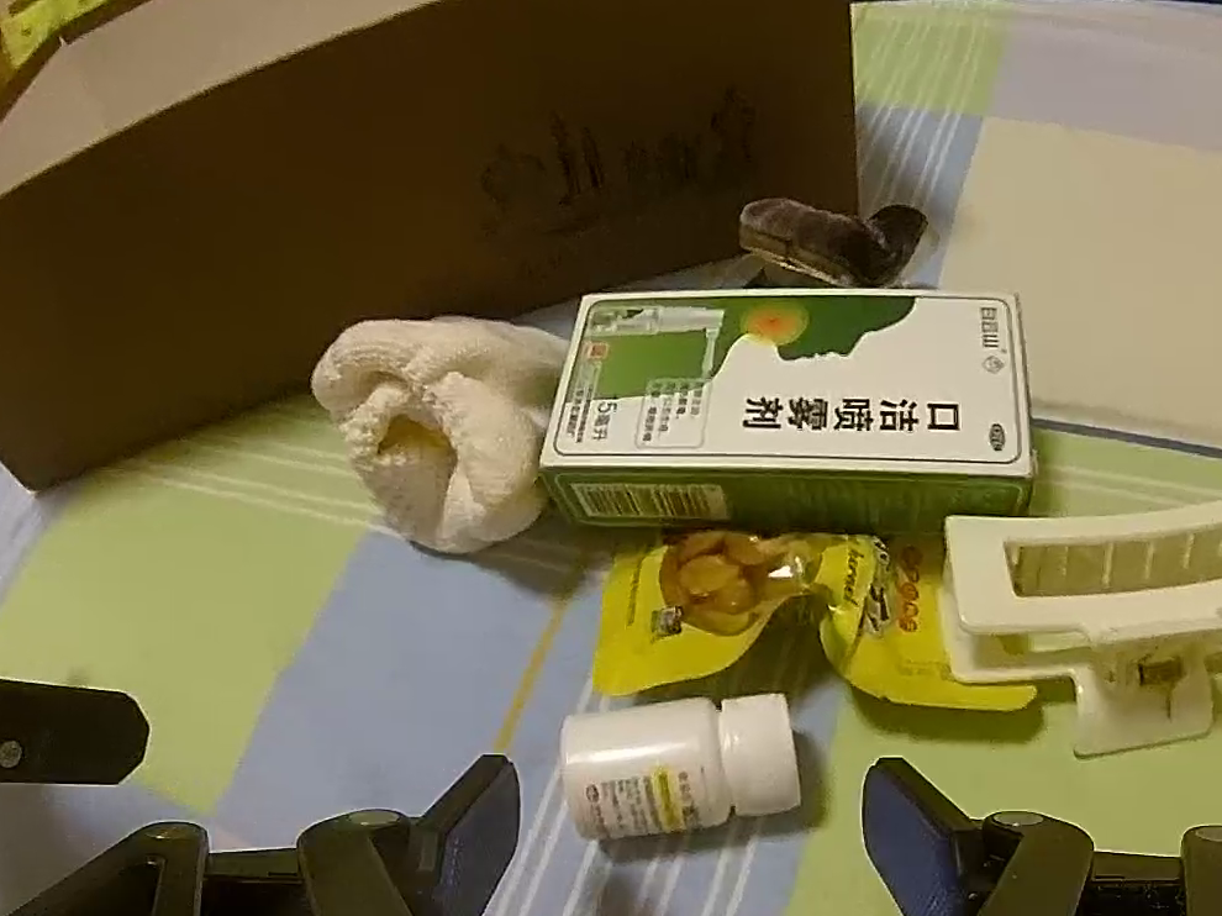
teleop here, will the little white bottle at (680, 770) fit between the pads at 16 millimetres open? Nope
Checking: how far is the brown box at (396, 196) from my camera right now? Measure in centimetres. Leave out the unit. 25.8
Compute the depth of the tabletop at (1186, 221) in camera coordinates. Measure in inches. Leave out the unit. 11.6
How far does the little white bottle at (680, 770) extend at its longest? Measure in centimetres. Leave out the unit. 4.7
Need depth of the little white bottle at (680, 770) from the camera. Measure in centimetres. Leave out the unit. 18.2
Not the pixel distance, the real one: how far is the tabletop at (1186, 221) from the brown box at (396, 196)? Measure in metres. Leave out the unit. 0.279
